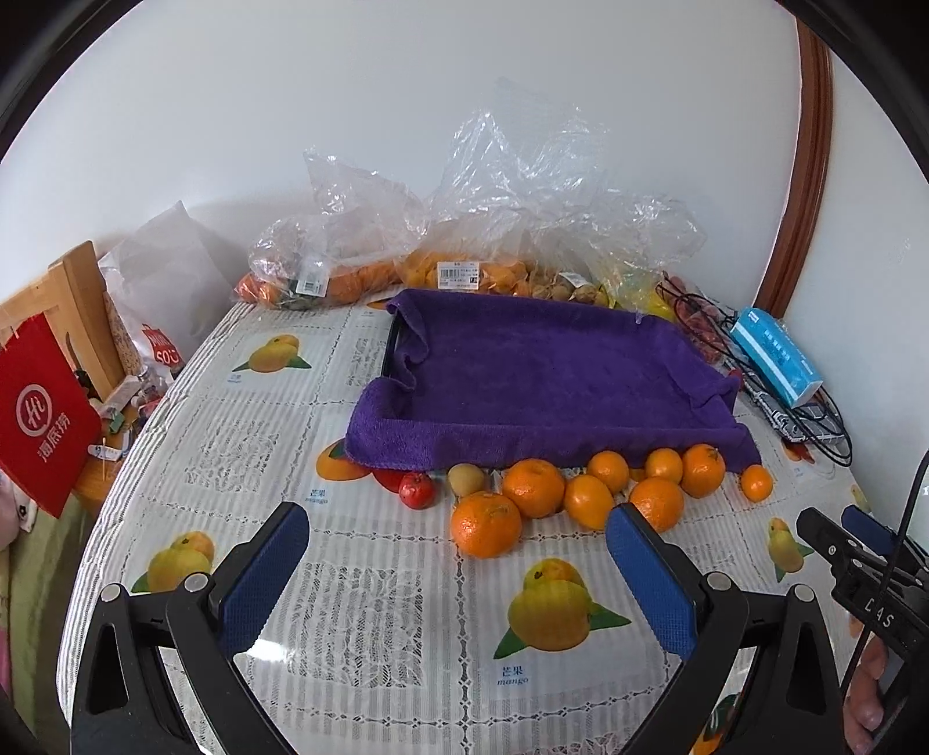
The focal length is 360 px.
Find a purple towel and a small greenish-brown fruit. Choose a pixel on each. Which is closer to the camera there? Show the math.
Purple towel: pixel (540, 372), depth ≈ 34.2 cm
Small greenish-brown fruit: pixel (466, 480), depth ≈ 23.0 cm
Depths: 23.0 < 34.2
Closer: small greenish-brown fruit
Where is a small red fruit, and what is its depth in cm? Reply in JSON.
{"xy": [417, 489], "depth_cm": 22.3}
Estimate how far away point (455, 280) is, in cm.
43.9
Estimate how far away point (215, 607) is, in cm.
5.5
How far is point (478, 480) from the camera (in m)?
0.232
